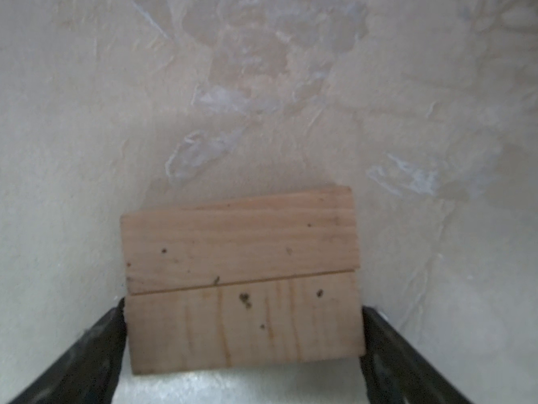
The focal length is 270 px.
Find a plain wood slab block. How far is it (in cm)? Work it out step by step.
Pixel: (284, 320)
Edges: (128, 337), (360, 313)
Size in pixels = √((360 − 128)² + (337 − 313)²) = 233 px
True size ≈ 7.4 cm
Distance = focal length × true size ÷ size in pixels = 270 × 7.4 ÷ 233 = 8.6 cm
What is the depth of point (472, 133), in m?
0.097
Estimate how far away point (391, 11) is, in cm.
9.9
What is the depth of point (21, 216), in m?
0.106
